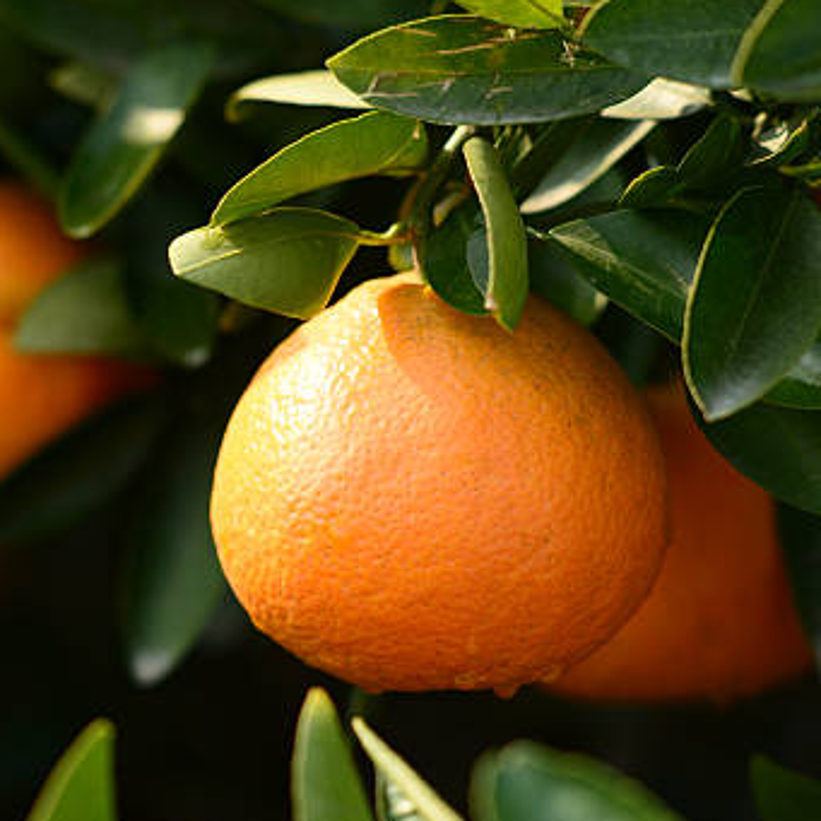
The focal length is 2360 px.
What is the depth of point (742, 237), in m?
0.386
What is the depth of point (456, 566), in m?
0.388
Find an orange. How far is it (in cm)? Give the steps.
Pixel: (439, 492)
Edges: (217, 482), (660, 506)
Span in the image = √((660 − 217)² + (506 − 482)²) = 444 px
True span ≈ 7.4 cm
Depth = focal length × true span / span in the image = 2360 × 7.4 / 444 = 39.3 cm
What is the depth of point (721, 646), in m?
0.484
